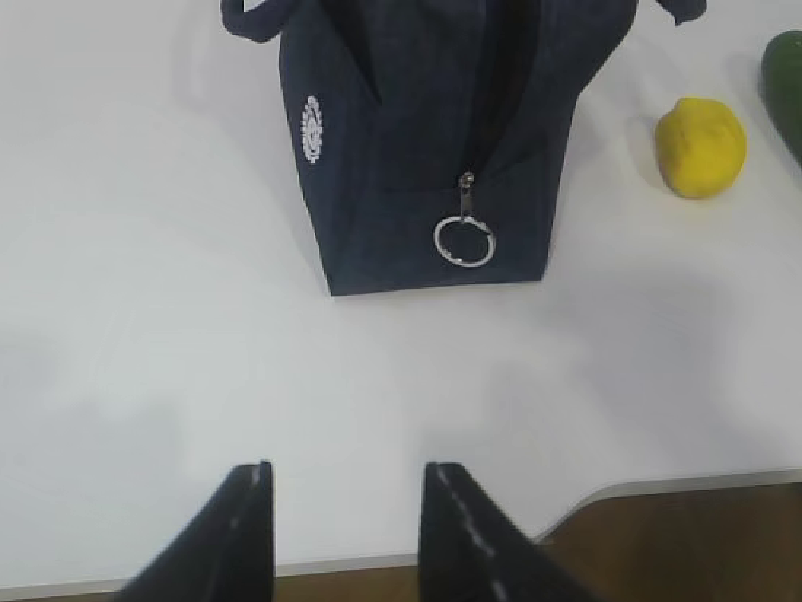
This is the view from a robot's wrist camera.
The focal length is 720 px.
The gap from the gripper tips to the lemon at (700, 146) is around 40.4 centimetres.
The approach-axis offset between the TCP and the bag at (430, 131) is 23.1 centimetres.
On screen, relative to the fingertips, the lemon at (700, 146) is higher.
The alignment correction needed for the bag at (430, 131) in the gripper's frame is 3.8 centimetres to the right and 4.2 centimetres up.
